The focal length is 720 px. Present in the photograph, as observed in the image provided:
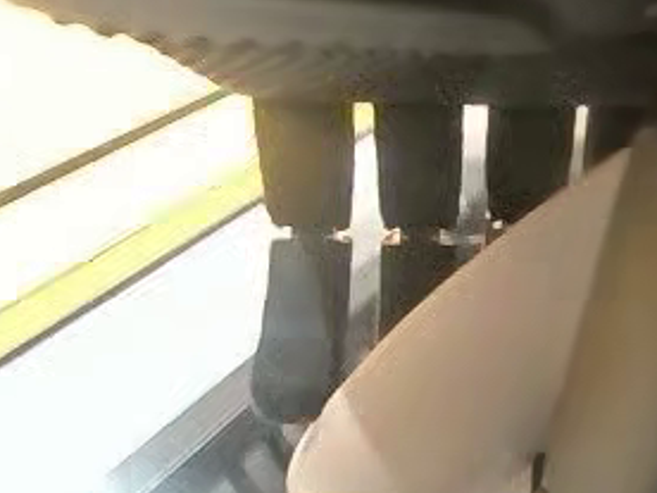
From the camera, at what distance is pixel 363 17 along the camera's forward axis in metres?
0.069

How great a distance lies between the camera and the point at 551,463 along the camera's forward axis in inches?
2.98

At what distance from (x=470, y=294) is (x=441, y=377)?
1.3 cm

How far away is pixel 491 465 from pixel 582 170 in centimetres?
3.9

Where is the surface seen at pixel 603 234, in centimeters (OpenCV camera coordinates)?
(2.8, -0.1, 7.0)

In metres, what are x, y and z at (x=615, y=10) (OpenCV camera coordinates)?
(0.023, -0.019, 0.057)

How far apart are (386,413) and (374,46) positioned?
4.8cm

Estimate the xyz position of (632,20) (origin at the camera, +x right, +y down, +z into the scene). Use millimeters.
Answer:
(25, -19, 58)

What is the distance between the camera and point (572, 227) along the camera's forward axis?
0.238 feet

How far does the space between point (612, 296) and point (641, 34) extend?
23mm

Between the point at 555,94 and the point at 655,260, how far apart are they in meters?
0.031

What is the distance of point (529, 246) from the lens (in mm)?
79

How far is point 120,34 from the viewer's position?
8.3 centimetres

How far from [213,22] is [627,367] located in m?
0.052

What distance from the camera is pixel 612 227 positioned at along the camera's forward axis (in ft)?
0.197

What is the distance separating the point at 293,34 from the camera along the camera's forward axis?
0.248ft

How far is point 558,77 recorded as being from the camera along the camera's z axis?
7.3 cm

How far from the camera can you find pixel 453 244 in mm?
124
